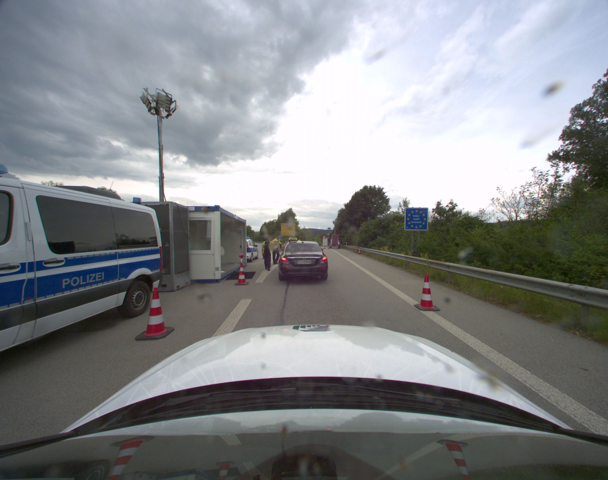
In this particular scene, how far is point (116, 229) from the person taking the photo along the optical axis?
4795mm

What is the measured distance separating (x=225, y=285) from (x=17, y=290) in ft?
17.2

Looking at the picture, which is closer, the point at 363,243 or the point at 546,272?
the point at 546,272

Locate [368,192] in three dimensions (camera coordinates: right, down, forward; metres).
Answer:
(11.68, -8.79, 43.83)

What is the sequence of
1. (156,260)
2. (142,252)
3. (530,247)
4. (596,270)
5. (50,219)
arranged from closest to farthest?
(50,219) → (142,252) → (156,260) → (596,270) → (530,247)

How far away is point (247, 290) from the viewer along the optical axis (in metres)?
6.79

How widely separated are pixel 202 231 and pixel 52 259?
1056cm

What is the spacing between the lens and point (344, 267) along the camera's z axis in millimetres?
12457

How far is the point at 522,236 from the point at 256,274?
1044 centimetres

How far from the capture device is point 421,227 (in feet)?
49.4

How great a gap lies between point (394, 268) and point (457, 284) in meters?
4.79

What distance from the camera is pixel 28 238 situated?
109 inches

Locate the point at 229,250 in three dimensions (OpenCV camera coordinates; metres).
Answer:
(-4.89, 0.73, 14.18)

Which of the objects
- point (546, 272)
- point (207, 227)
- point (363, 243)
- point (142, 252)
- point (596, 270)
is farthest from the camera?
point (363, 243)

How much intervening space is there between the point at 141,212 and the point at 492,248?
12918 mm

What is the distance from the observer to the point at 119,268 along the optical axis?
4094mm

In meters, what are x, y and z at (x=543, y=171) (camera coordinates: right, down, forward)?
(10.58, -2.99, 10.22)

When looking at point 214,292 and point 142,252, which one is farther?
point 214,292

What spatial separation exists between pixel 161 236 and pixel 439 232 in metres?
15.8

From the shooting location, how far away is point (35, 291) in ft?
9.16

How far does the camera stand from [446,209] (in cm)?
1577

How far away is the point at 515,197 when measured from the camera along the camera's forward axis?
10.2 m

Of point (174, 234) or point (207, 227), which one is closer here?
point (174, 234)
